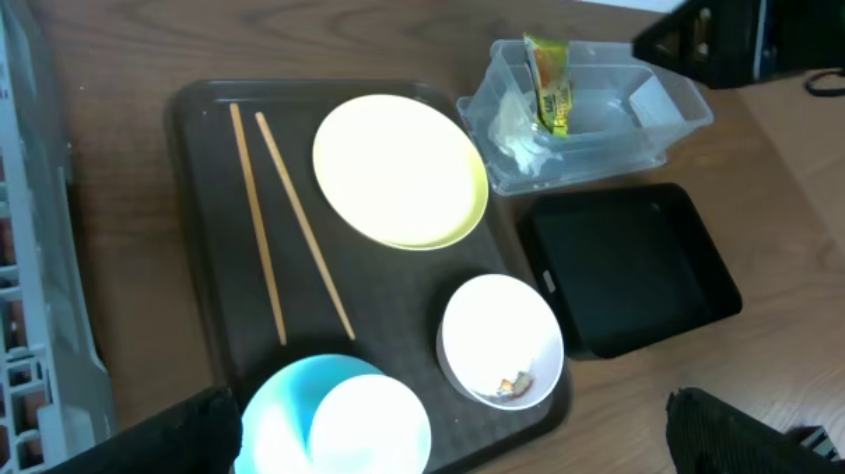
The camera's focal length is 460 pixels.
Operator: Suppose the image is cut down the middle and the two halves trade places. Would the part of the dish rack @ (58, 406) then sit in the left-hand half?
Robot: No.
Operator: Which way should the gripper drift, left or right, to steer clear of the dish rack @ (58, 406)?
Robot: Right.
